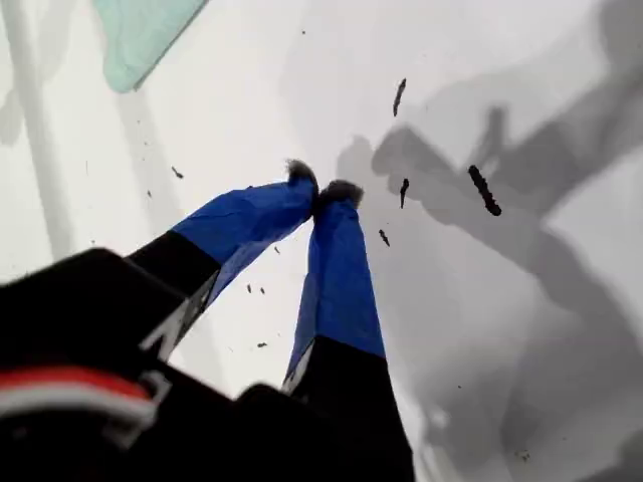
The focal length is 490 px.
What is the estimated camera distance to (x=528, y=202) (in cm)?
13.7

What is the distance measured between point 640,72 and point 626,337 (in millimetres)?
67

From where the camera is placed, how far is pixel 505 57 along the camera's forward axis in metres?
0.13

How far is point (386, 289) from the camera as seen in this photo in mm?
175

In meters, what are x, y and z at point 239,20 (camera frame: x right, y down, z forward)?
(-0.030, -0.083, 0.186)

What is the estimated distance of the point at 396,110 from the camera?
0.506 ft

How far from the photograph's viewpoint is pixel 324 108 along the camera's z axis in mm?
171

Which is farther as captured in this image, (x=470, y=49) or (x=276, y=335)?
(x=276, y=335)

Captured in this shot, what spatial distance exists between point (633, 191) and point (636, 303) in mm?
29

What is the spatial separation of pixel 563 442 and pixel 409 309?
0.196ft

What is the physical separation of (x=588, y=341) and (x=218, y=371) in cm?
17.9

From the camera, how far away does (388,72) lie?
6.00 inches

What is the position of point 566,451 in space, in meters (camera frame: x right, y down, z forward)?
(0.074, 0.063, 0.149)

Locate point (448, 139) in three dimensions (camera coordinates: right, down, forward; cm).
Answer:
(3.8, -3.0, 14.6)

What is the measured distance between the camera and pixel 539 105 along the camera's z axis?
12.9 cm

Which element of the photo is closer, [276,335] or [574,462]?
[574,462]

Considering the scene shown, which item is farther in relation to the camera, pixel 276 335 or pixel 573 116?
pixel 276 335

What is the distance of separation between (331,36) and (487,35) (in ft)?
0.17

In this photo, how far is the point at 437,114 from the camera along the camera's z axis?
146 mm

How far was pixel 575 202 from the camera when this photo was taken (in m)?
0.13
